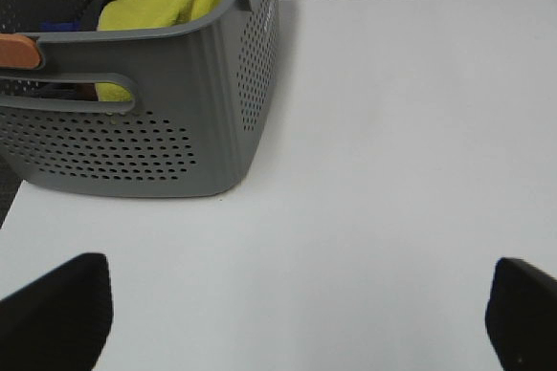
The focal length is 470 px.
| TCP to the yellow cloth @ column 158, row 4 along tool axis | 371 mm. |
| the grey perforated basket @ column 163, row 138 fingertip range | 283 mm. |
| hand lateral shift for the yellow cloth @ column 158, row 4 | Left by 132 mm. |
